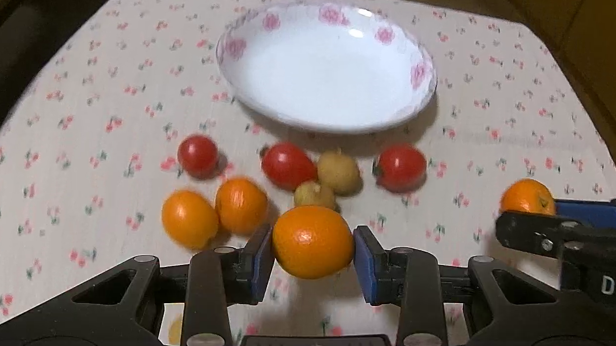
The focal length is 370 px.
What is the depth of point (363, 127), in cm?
24.8
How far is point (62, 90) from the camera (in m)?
0.282
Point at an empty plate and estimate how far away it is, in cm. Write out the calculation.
Position in the image: (420, 73)
Endpoints: (217, 63), (435, 72)
Size in the image = √((435 - 217)² + (72 - 63)²) = 218 px
Real size ≈ 18.4 cm
Distance = focal length · real size / size in the image = 370 · 18.4 / 218 = 31.2 cm
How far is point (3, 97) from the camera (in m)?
0.272
